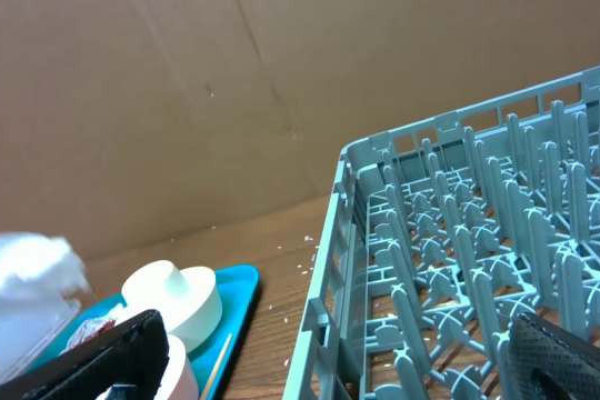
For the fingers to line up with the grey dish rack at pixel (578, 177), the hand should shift 206 mm to the right.
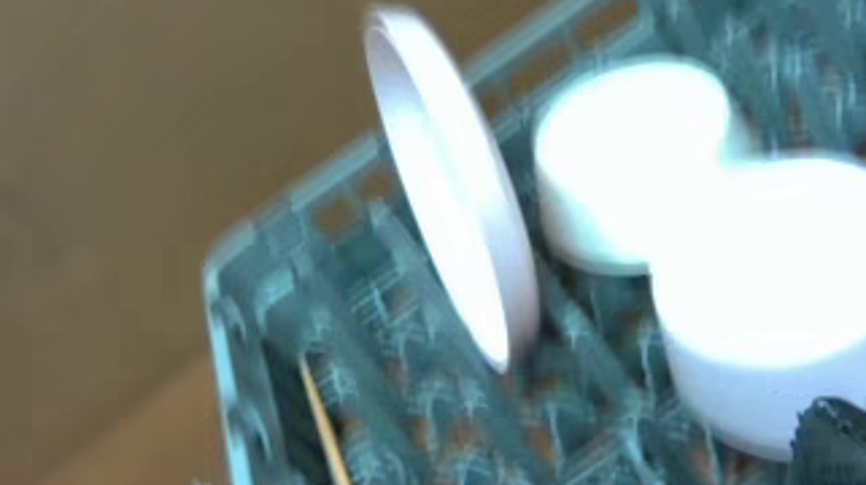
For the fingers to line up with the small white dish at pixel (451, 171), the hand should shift 32 mm to the right.
